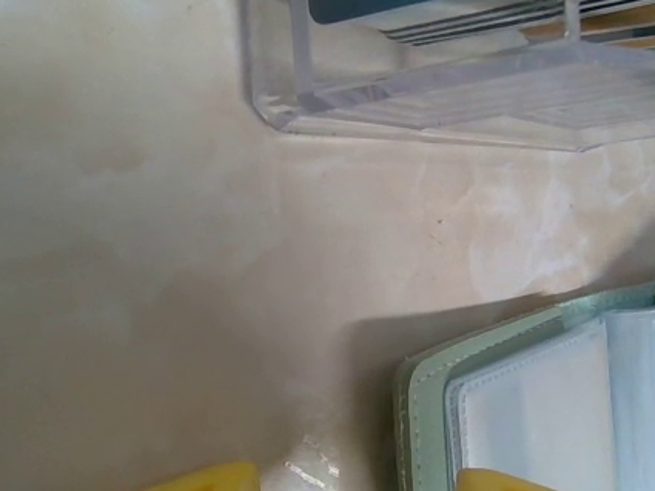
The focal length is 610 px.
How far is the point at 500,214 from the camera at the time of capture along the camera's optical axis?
0.442 ft

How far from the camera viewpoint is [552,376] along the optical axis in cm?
13.1

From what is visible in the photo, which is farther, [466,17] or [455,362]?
[455,362]

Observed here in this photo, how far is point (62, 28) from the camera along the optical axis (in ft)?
0.27

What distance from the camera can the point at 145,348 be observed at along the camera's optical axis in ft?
0.29

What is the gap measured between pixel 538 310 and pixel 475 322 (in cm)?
2.2

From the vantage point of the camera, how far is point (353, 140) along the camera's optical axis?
0.11 metres

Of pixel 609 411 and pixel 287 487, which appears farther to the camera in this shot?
pixel 609 411

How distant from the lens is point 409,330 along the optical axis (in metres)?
0.12

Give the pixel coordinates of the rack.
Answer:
(487,100)

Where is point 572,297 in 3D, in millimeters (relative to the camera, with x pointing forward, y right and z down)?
(151, 63, 13)

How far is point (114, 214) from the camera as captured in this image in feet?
0.28

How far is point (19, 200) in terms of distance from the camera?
79 millimetres

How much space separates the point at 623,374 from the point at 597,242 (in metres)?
0.04

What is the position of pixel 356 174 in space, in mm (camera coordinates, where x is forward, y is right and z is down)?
(111, 5, -13)

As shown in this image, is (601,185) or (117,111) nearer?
(117,111)

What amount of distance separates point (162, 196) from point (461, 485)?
6.0 centimetres

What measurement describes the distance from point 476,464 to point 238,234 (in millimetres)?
65
